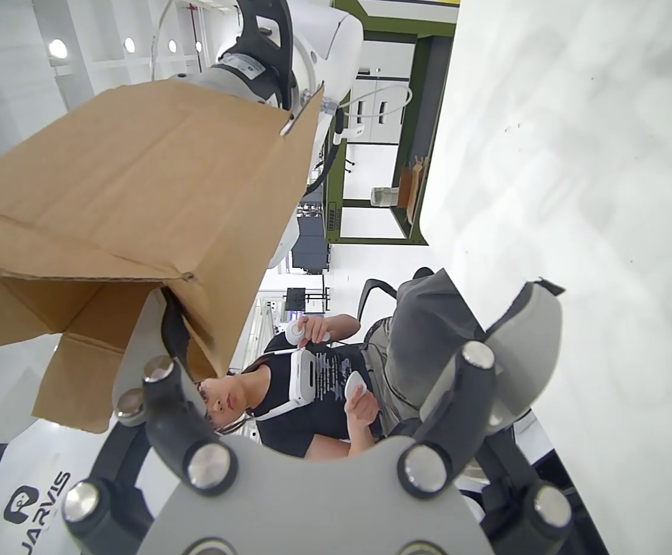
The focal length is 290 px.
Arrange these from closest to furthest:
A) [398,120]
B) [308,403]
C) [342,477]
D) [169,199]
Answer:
[342,477] < [169,199] < [308,403] < [398,120]

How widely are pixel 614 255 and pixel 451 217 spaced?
0.941 ft

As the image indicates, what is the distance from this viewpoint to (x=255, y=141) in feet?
0.35

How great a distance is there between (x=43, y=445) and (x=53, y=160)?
1.213 feet

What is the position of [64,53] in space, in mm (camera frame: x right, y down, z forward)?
(-3550, -2934, 3228)

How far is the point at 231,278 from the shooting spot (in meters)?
0.10

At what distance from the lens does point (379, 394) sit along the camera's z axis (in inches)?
31.22

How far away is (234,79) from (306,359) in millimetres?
713

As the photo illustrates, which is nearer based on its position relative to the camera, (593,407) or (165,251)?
(165,251)

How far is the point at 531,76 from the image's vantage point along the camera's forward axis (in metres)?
0.29

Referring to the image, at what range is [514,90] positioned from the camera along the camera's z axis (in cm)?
31.8

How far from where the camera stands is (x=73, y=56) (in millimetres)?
3336

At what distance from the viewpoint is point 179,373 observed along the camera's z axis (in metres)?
0.08

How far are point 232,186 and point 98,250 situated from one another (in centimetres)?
4.1

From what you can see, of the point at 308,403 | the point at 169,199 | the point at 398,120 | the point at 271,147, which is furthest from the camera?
the point at 398,120

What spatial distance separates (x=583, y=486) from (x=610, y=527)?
3.6cm

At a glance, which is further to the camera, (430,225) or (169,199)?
(430,225)

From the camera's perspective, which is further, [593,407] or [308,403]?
[308,403]

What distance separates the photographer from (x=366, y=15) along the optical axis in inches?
25.32

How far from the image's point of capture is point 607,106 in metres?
0.21

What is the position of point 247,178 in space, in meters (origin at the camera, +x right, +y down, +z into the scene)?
(-0.031, -0.033, 0.096)

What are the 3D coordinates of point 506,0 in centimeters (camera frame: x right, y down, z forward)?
(20.3, -32.8, 30.8)

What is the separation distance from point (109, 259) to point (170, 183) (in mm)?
31
